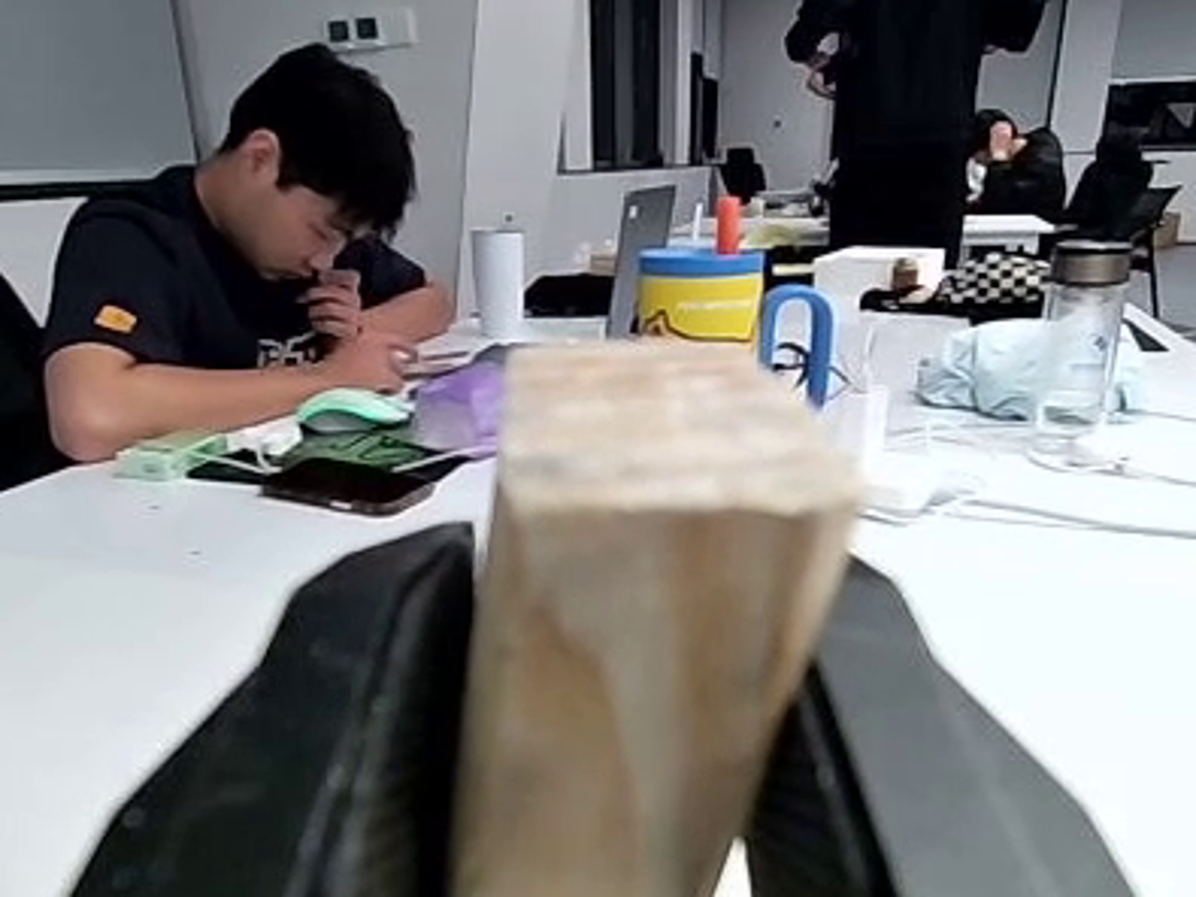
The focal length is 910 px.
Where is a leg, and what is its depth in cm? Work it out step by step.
Position in the image: (622, 659)
Opposite edges: (461, 757), (755, 802)
Apparent size = √((755 - 461)² + (802 - 757)²) = 297 px
Real size ≈ 2.3 cm
Distance = focal length × real size / apparent size = 910 × 2.3 / 297 = 7.0 cm
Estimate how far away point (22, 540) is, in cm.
66.0
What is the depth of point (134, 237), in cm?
98.5
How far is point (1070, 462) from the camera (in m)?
0.779
